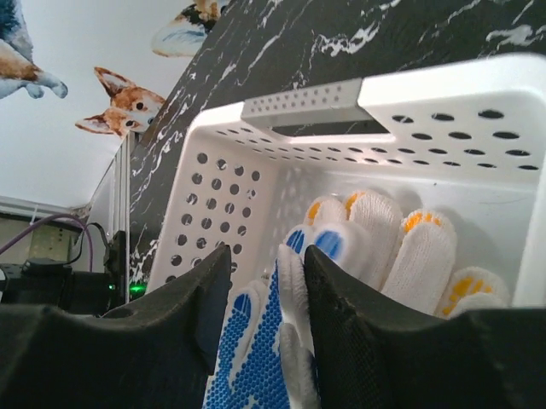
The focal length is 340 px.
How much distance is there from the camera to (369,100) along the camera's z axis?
0.121 metres

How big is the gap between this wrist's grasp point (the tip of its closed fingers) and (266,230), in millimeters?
124

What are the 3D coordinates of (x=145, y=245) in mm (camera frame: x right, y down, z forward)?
(-183, 54, 476)

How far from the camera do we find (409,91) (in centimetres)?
11.0

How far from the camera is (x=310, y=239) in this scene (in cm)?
17.5

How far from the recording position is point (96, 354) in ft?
0.139

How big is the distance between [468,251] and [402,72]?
12.0cm

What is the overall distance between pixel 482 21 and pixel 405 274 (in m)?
0.145

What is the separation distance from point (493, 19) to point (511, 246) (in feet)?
0.401

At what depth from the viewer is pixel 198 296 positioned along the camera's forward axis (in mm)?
87

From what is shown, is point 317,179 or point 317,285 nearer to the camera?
point 317,285

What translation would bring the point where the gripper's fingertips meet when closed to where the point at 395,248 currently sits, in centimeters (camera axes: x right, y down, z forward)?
(6.5, 0.1, 2.1)

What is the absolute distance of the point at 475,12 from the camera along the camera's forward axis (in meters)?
0.185

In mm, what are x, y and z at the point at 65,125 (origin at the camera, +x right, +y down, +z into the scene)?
(-386, -153, 614)

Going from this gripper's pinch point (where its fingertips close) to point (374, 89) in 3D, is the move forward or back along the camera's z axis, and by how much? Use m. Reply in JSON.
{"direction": "back", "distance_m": 0.029}

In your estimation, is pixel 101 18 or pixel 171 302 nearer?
pixel 171 302

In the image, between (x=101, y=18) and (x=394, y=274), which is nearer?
(x=394, y=274)

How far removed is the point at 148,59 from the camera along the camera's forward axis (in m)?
0.546

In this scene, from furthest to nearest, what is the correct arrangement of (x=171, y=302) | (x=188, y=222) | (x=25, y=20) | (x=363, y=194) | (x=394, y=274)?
(x=25, y=20) → (x=188, y=222) → (x=363, y=194) → (x=394, y=274) → (x=171, y=302)

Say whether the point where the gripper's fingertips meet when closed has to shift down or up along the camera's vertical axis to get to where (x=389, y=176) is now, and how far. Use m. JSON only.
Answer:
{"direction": "up", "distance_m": 0.038}

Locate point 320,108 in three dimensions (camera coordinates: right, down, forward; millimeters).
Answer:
(19, -42, 139)

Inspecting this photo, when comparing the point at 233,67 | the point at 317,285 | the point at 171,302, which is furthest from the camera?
the point at 233,67

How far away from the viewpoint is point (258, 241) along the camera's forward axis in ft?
0.898

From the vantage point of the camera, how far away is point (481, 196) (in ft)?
0.529

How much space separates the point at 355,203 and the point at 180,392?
0.443 feet

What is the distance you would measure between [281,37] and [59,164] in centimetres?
58.2

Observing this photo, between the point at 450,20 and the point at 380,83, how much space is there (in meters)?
0.120
